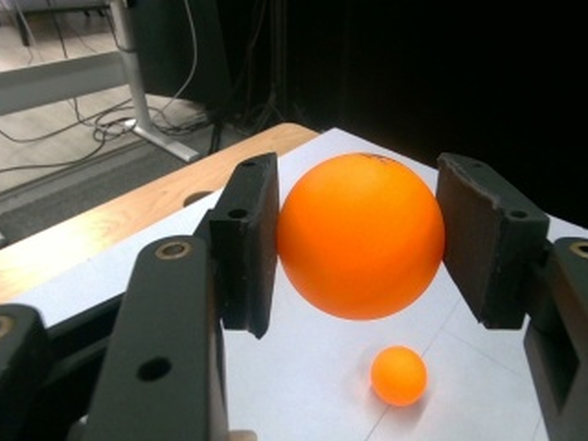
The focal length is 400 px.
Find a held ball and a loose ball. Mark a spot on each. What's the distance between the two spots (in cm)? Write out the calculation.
Held ball: pixel (361, 237), depth ≈ 9.0 cm
Loose ball: pixel (397, 375), depth ≈ 27.1 cm
Offset in the image plane ≈ 10.9 cm
Depth offset = 27.1 - 9.0 = 18.1 cm
Straight-line distance = √(offset in the image plane² + depth offset²) = √(10.9² + 18.1²) = 21.1 cm
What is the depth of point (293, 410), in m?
0.280
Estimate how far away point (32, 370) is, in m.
0.057
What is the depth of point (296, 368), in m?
0.306
